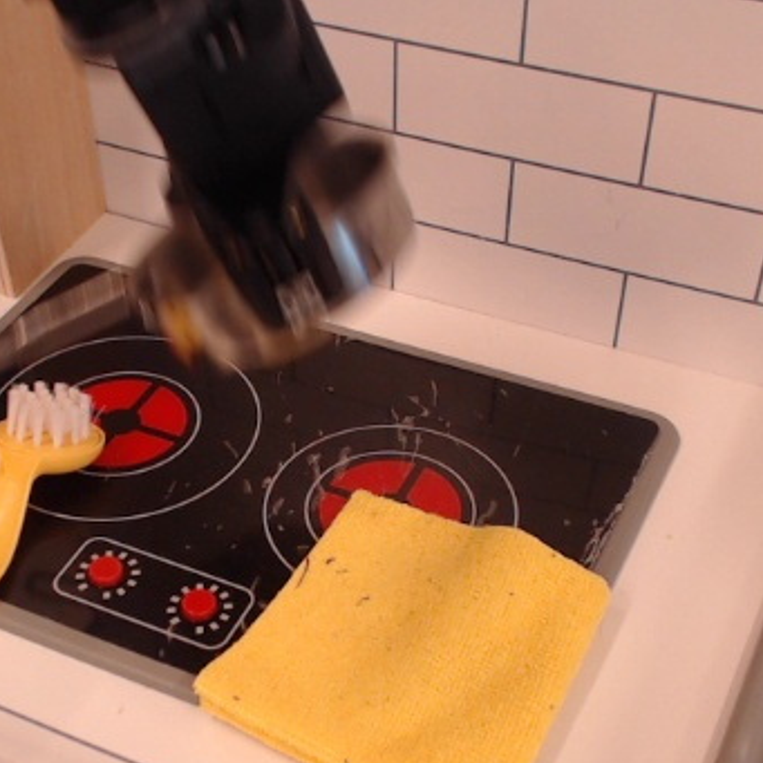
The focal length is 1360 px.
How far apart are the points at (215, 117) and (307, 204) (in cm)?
3.5
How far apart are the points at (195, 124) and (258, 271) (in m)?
0.046
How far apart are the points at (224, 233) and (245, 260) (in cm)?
1.0
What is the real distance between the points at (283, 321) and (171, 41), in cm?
9.9
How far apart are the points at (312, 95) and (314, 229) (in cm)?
3.6
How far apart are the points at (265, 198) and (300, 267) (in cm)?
2.0
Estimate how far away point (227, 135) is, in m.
0.351
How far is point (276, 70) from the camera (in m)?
0.343
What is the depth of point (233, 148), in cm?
35.4
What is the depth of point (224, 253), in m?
0.367
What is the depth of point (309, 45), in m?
0.342
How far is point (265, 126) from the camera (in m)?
0.353
